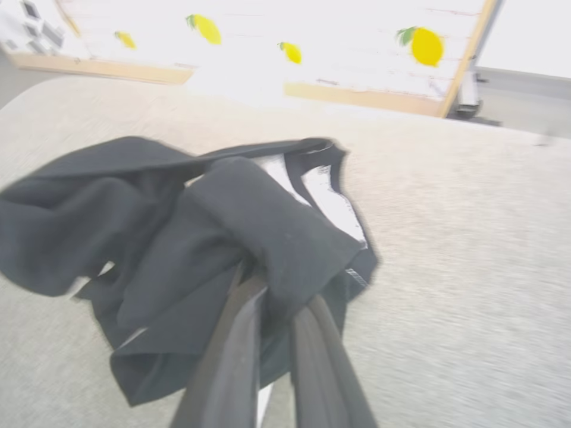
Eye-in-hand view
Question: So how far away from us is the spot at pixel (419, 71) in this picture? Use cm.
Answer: 74.9

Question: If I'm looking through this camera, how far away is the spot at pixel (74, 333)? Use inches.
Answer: 8.4

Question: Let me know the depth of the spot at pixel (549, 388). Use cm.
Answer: 18.3

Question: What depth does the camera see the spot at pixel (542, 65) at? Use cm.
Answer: 81.2

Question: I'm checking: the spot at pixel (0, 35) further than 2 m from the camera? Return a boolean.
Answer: false

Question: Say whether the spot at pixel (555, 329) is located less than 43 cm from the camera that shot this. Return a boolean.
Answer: true

